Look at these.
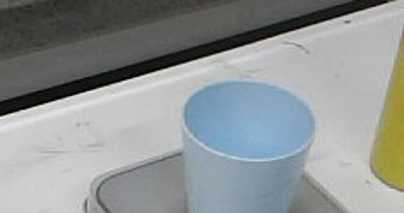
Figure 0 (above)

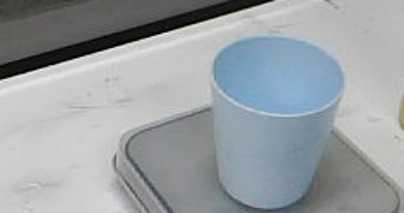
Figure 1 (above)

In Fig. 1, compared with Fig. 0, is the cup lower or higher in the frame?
higher
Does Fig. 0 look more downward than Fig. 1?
no
